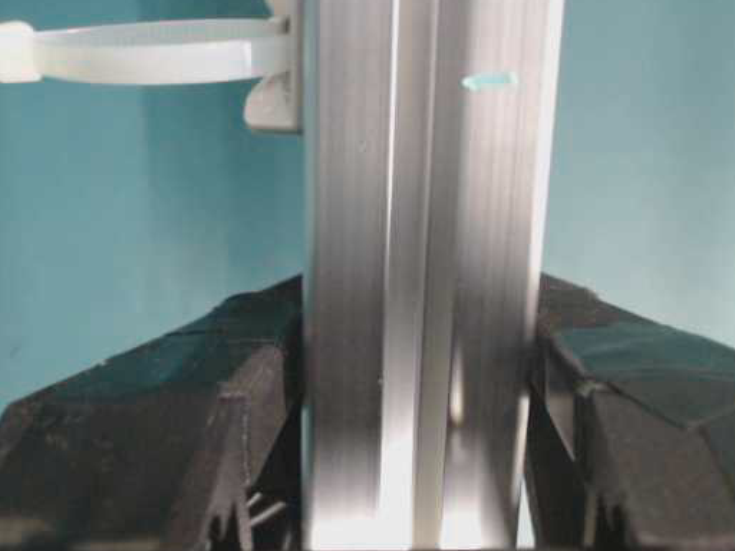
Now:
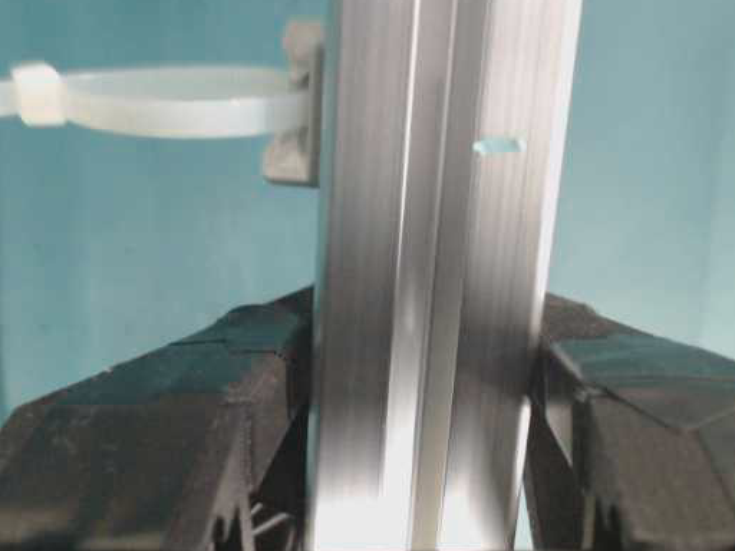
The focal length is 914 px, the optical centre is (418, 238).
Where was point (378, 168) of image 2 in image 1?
moved
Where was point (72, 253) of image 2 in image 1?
out of view
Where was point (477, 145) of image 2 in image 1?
moved
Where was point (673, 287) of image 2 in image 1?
out of view
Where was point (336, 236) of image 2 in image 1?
moved
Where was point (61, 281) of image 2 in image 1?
out of view
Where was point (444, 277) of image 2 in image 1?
moved
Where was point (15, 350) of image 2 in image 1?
out of view
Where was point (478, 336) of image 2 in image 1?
moved
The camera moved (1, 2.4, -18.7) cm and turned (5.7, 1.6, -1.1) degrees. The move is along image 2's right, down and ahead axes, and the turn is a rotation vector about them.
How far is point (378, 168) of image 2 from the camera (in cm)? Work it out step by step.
Match in image 1: it moved, so can't triangulate
Depth by eye ≈ 11.5 cm
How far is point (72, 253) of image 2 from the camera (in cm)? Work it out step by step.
Match in image 1: out of view, so can't triangulate
Depth by eye ≈ 41.8 cm
